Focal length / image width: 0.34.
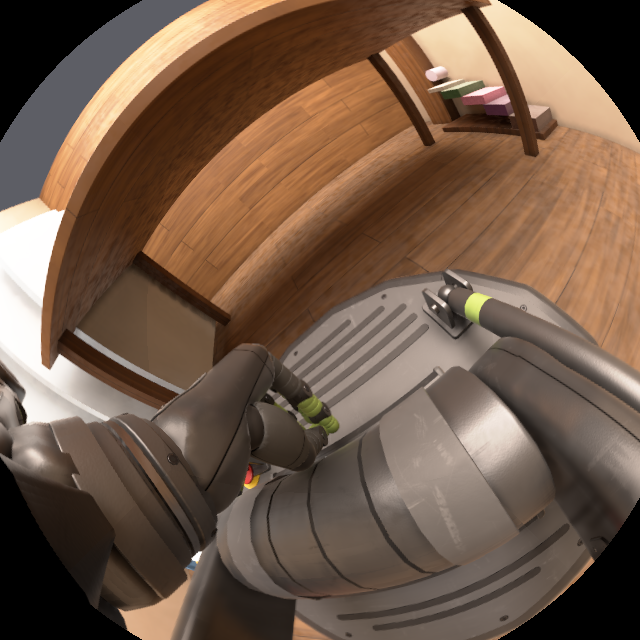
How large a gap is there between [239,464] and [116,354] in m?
0.85

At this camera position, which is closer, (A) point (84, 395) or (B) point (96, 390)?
(A) point (84, 395)

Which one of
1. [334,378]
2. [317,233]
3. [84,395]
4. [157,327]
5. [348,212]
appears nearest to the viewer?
[334,378]

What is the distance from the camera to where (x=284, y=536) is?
0.264ft

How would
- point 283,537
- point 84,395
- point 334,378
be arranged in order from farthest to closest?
point 84,395, point 334,378, point 283,537

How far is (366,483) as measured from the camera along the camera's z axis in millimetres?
82

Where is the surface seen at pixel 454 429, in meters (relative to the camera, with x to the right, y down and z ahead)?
(0.057, 0.046, 0.073)

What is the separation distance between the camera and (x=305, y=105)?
115.3 cm

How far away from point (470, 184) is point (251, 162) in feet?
4.92

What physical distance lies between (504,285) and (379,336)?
0.17 meters

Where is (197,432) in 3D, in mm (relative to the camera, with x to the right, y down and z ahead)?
(-42, 38, 60)

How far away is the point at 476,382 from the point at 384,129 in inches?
89.22

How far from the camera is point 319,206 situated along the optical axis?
1396 millimetres

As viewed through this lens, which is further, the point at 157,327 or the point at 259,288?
the point at 259,288

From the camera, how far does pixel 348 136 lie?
1.40 metres

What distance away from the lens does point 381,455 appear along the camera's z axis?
9.1cm

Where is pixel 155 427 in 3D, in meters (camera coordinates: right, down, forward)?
(-0.056, 0.037, 0.054)

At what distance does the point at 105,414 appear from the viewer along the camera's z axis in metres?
0.44

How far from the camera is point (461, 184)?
64.2 centimetres

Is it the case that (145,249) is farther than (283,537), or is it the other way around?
(145,249)

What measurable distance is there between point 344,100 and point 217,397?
2181 millimetres

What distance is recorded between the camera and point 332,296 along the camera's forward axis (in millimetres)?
775

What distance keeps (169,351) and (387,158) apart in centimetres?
175.8
